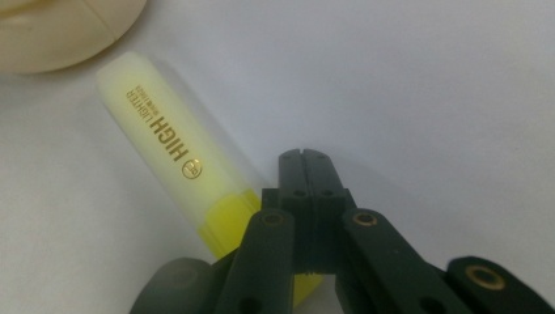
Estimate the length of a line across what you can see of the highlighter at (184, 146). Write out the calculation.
Real size ≈ 2.6 cm
Opposite edges: (152, 170), (206, 131)
Size in the image = √((206 − 152)² + (170 − 131)²) = 67 px
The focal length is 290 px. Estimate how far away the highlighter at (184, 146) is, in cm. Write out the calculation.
Distance from the camera = focal length × real size / size in the image = 290 × 2.6 / 67 = 11.3 cm
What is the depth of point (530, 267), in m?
0.101
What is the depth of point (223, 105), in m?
0.126
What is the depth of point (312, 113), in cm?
12.3
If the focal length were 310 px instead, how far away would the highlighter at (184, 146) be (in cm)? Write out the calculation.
Distance from the camera = focal length × real size / size in the image = 310 × 2.6 / 67 = 12.0 cm
